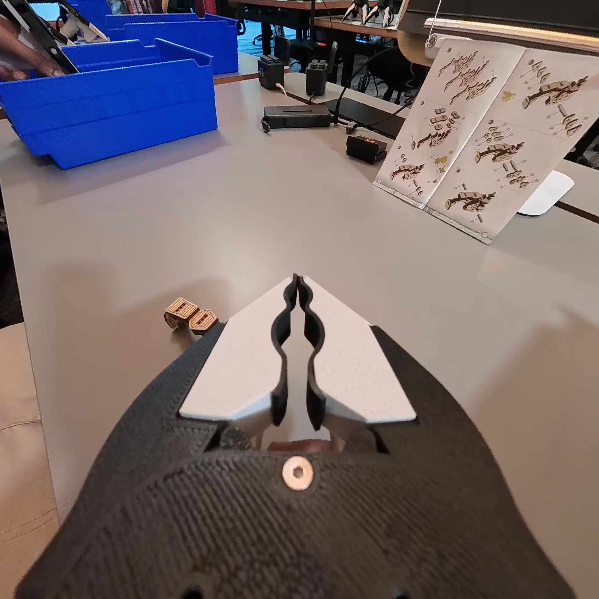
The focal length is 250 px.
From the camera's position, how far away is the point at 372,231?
302 mm

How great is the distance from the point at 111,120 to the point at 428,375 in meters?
0.514

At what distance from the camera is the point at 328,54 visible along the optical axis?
1.896 meters

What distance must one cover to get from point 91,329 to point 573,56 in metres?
0.486

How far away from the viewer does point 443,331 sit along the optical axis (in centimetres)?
21.8

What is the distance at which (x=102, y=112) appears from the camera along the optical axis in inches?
13.95

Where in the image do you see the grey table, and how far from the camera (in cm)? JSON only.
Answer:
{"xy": [291, 210], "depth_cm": 32.4}

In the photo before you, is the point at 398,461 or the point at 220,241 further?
the point at 220,241

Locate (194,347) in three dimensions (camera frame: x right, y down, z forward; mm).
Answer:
(-35, 16, 84)

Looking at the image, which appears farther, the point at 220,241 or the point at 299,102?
the point at 299,102

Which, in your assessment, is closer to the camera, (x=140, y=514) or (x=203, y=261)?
(x=140, y=514)

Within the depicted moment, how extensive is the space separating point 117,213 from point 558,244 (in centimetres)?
53.1

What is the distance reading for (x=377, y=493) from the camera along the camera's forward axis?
0.047 m

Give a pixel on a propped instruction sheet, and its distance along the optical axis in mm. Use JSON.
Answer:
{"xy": [486, 129], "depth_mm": 275}

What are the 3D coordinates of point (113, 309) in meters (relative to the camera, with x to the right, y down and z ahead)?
(-0.166, 0.009, 0.225)

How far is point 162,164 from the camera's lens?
394 millimetres

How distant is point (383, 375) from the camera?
0.075 meters

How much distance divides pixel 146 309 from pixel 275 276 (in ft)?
0.398

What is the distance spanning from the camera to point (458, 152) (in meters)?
0.295
